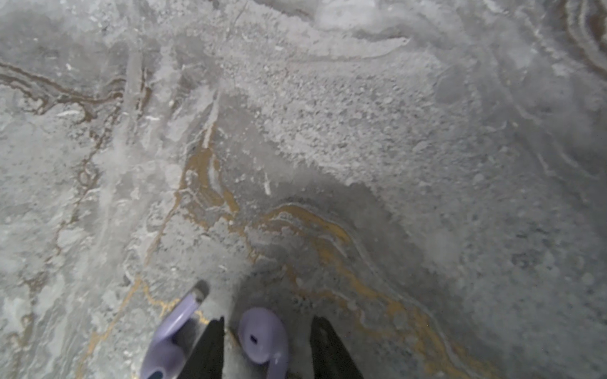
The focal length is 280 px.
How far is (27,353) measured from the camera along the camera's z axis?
10.1 centimetres

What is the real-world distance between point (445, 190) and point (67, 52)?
0.547 ft

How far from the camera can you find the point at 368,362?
0.10 metres

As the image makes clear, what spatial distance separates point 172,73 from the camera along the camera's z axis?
110 mm

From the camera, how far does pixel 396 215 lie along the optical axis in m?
0.11

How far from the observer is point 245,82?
11.1 cm

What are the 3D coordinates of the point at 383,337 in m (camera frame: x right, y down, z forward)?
(0.027, 0.049, 0.106)

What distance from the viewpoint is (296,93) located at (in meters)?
0.11

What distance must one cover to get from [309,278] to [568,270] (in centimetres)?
8.8

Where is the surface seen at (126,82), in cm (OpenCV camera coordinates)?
(-7.6, -4.3, 11.0)

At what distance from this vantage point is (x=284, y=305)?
106mm

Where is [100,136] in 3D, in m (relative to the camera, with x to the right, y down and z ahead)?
(-0.086, -0.021, 0.108)

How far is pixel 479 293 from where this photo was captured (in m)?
0.11

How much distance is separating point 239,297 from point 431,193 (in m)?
0.08

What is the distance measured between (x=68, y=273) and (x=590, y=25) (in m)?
0.22

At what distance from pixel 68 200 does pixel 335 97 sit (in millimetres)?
117

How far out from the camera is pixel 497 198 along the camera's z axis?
111 mm
